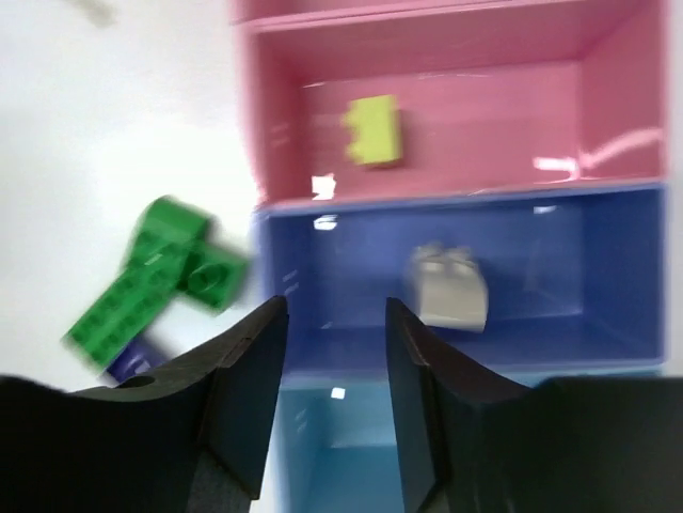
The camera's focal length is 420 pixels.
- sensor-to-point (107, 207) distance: 9.9in.
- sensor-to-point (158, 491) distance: 2.3in.
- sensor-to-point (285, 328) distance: 5.7in.
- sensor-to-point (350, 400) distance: 9.8in.
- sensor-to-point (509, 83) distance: 9.0in.
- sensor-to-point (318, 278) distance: 9.6in.
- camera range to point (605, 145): 8.0in.
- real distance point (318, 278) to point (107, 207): 5.3in.
